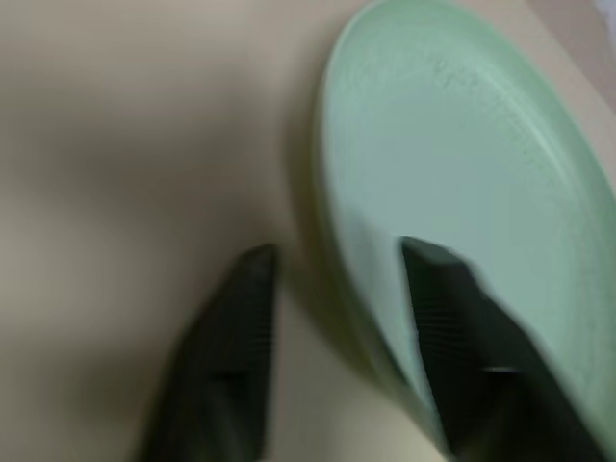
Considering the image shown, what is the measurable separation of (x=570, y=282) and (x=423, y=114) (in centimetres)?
11.7

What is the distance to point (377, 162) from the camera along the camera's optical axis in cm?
14.4

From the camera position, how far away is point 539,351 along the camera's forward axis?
0.068 meters

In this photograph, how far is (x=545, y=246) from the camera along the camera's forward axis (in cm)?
19.1

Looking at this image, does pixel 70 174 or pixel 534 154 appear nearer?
pixel 70 174

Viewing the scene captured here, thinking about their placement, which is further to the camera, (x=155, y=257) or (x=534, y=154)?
(x=534, y=154)

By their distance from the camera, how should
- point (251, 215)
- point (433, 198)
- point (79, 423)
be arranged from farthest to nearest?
point (433, 198) > point (251, 215) > point (79, 423)

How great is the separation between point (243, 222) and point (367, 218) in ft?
0.142

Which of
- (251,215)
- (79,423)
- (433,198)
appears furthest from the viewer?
(433,198)

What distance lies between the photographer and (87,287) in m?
0.088

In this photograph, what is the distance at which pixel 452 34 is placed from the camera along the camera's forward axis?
192mm

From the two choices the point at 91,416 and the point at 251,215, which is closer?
the point at 91,416

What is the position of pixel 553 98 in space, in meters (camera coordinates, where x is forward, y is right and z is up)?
(0.226, 0.152, 0.080)

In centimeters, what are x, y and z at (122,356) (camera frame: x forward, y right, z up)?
(8.8, -4.2, -2.9)

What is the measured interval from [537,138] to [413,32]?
0.103 metres

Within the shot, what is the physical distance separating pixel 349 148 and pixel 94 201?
3.32 inches

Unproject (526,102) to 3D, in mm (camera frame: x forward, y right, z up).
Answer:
(220, 131, 75)

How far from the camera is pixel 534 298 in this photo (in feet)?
0.584

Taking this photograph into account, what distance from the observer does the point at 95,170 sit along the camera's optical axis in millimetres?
97

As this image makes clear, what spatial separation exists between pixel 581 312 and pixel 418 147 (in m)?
0.122

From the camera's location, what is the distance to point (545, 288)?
18.3 centimetres

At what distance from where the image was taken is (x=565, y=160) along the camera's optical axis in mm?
220

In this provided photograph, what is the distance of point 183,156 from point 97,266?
0.038 metres
